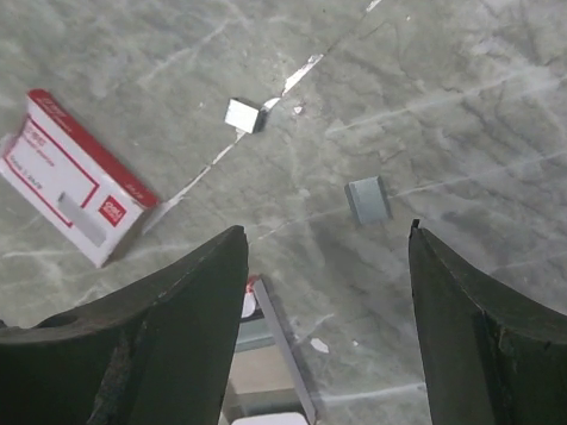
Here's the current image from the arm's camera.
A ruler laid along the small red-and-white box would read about 6.3 cm.
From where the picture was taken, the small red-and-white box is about 18.9 cm away.
